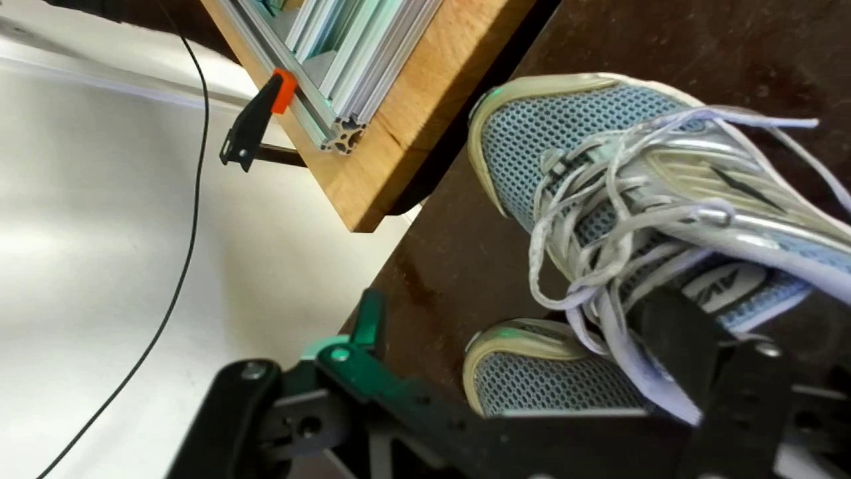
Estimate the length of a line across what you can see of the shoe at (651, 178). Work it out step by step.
Real span ≈ 13.2 cm
Endpoints: (570, 74), (763, 321)
Span in the image = √((763 − 570)² + (321 − 74)²) = 313 px
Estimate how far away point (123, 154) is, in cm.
91.8
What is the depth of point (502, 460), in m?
0.07
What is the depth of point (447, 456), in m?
0.08
